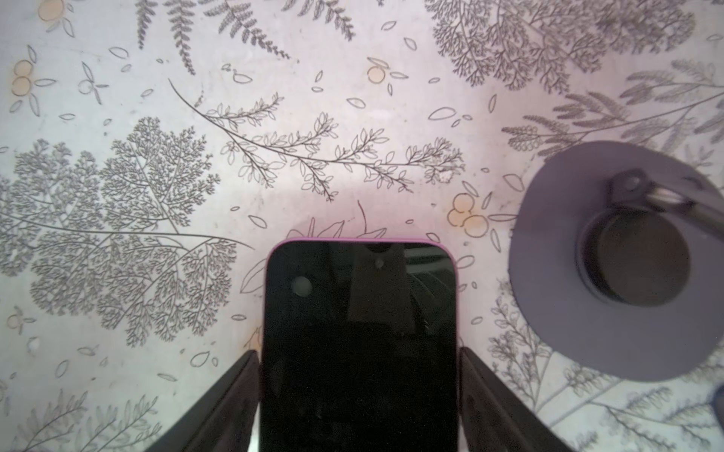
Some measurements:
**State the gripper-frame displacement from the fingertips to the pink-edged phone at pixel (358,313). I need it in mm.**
2 millimeters right / 16 millimeters up / 8 millimeters forward

